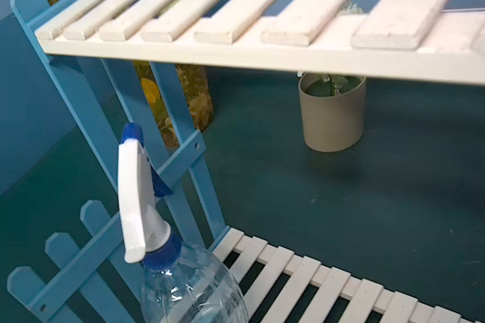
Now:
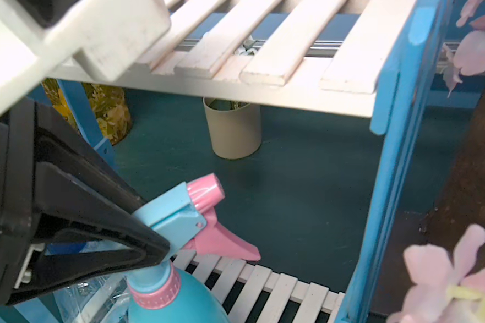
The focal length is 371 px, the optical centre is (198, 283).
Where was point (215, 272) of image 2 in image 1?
[312, 284]
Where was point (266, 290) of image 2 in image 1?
[377, 310]
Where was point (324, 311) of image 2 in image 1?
out of view
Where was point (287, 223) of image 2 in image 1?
[401, 230]
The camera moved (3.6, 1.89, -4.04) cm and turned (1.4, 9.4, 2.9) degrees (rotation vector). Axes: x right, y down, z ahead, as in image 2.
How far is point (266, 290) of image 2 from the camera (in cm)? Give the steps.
Same point in image 1: (377, 310)
Lens distortion: small
Without the rotation = (377, 310) rotated by (-1.4, -9.4, -2.9) degrees = (308, 310)
Parallax in x = 308 − 266 = 42 px
Pixels from centre = 308 − 198 = 110 px
Depth = (focal length × move right − pixels from centre × move ahead) / parallax = (371 × 3.6 − 110 × (-4.04)) / 42 = (1335.6 − (-444.4)) / 42 = 1780 / 42 = 42.4 cm
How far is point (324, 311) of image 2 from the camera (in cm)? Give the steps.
Same point in image 1: out of view, so can't triangulate
Estimated depth ≈ 38.7 cm
